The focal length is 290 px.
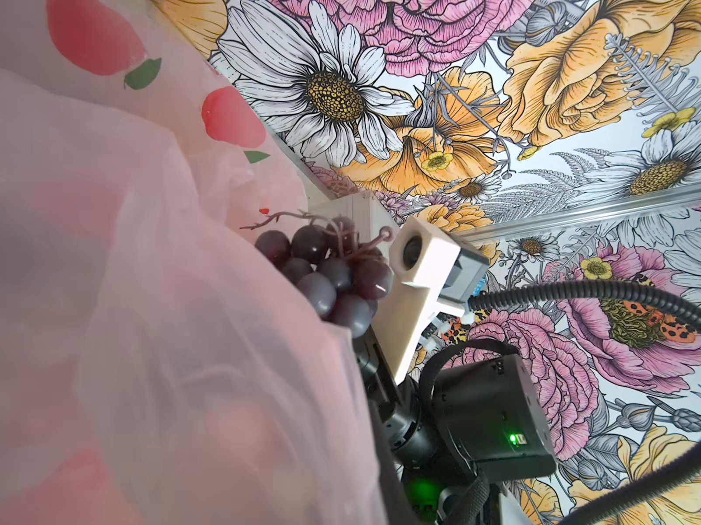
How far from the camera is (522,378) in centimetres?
19.6

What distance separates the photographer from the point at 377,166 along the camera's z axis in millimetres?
639

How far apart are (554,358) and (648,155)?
0.463 metres

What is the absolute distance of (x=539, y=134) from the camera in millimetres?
552

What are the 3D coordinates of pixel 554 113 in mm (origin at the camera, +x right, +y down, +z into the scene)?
(366, -250, 508)

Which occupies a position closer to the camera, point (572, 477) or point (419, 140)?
point (419, 140)

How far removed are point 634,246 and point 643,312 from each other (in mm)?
155

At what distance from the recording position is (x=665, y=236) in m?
0.679

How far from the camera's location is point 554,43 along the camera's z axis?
1.326 ft

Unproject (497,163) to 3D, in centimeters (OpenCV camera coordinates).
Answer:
(31.9, -20.1, 62.2)

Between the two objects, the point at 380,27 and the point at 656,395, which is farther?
the point at 656,395

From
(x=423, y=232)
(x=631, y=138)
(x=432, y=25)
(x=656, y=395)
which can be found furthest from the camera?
(x=656, y=395)

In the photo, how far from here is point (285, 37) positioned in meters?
0.407

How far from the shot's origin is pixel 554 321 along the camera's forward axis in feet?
2.417

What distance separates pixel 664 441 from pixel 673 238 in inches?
16.62

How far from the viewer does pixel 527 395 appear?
0.635ft

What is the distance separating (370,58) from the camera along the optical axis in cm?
42.9

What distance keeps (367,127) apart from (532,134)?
0.321 m

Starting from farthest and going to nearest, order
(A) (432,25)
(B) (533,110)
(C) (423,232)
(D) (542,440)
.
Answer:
(B) (533,110) > (A) (432,25) > (D) (542,440) > (C) (423,232)

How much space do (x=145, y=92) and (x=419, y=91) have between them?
1.306 feet

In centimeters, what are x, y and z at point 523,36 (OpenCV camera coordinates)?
(24.4, -29.8, 39.6)

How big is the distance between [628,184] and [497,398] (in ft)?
2.567

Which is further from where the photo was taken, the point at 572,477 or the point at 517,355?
the point at 572,477
